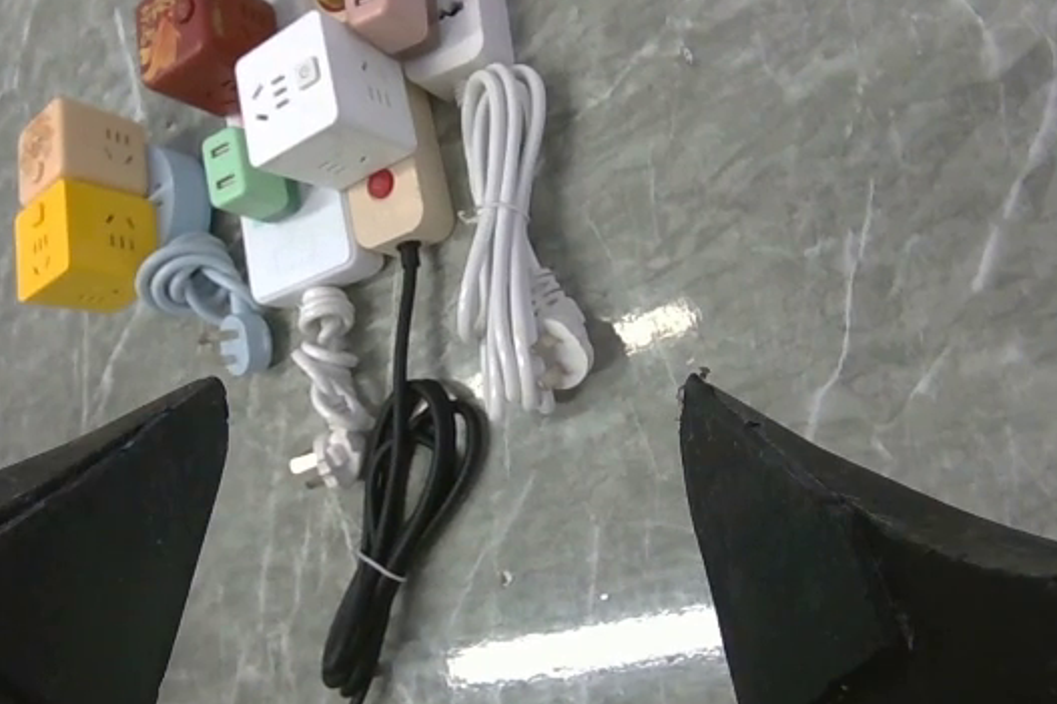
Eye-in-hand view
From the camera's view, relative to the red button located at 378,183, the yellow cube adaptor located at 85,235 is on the left.
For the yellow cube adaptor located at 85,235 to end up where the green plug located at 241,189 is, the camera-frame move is 10.6cm right, 1.9cm up and 5.0cm back.
